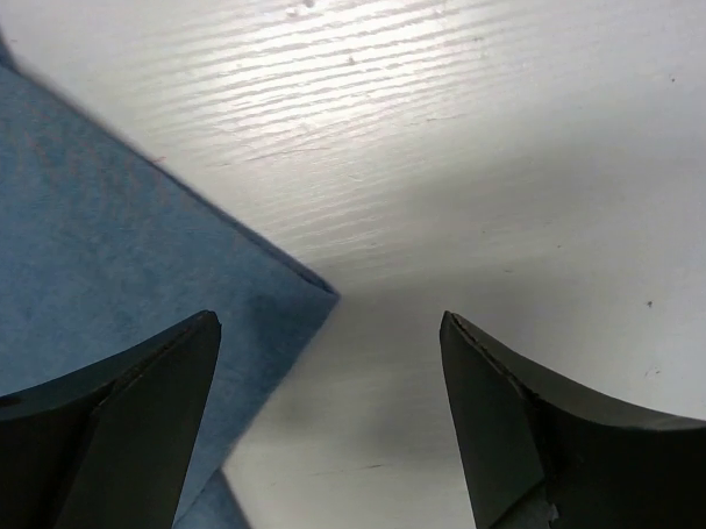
The estimated depth of the point at (x=603, y=235) from the camera is 15.7 cm.
Given the point at (x=365, y=41) and the point at (x=522, y=398), the farther one from the lens is the point at (x=365, y=41).
Looking through the camera, the point at (x=553, y=184) is about 15.4 cm away.
When the point at (x=679, y=113) and the point at (x=68, y=476) are compared by camera distance, the farther is the point at (x=679, y=113).
In the real scene, the point at (x=553, y=184) and the point at (x=365, y=41) are separated by 7.8 cm, point to point.
The distance of the point at (x=522, y=398) from the point at (x=679, y=113) is about 12.0 cm.
